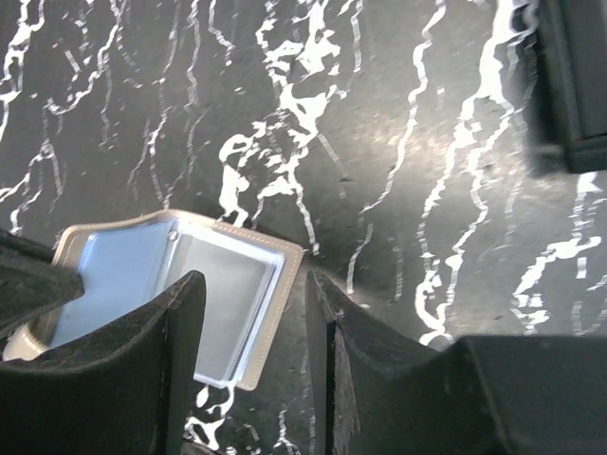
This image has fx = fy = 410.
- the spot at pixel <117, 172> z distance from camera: 27.9 centimeters
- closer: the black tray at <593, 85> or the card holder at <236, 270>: the black tray
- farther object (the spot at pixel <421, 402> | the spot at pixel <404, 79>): the spot at pixel <404, 79>
